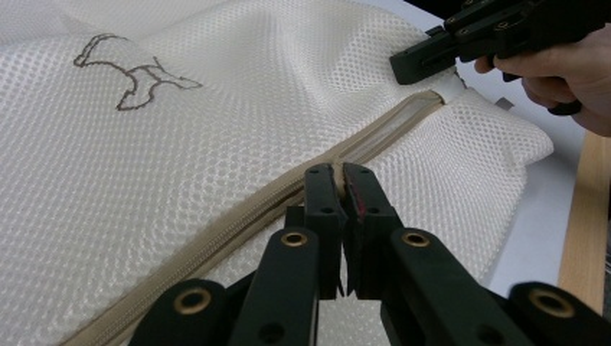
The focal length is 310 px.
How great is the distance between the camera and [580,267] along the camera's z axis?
209mm

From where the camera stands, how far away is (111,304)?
9.2 cm

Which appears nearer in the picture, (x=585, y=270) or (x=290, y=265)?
(x=290, y=265)

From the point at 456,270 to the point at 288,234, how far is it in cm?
3.6

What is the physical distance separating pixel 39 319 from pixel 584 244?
30.8 cm

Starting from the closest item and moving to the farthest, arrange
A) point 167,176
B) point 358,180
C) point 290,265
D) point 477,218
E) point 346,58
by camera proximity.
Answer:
1. point 290,265
2. point 358,180
3. point 167,176
4. point 477,218
5. point 346,58

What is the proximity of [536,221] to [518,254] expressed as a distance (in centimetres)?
4.1

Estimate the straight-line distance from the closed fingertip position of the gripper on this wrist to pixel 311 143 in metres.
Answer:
0.043

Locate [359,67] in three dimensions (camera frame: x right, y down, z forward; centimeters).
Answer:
(4.0, -7.8, 23.0)

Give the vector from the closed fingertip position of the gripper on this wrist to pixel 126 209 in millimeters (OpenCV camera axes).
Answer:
(-83, 7, 14)

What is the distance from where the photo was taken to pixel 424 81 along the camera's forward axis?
23.2 cm

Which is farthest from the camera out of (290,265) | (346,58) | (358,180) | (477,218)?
(346,58)

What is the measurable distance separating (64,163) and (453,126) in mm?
230

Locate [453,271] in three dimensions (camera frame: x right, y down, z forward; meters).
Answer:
(0.029, 0.019, 0.061)

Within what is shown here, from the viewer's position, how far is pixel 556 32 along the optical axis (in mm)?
189

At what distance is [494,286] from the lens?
0.184 m

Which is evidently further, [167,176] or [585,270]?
[585,270]

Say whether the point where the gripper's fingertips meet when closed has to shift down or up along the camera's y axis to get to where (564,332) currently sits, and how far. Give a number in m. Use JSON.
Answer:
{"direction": "down", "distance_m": 0.019}

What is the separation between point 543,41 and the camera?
19.3 cm

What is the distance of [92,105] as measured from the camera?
180 millimetres

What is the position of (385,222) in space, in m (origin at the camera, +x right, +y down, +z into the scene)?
(0.020, 0.012, 0.077)

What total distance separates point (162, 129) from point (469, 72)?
12.68 inches

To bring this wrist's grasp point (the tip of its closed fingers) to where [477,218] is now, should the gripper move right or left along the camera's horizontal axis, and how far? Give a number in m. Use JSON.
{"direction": "right", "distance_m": 0.090}

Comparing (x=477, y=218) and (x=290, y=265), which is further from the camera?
(x=477, y=218)

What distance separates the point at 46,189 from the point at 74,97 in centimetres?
6.9

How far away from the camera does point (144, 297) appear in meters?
0.094

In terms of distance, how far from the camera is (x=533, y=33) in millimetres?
191
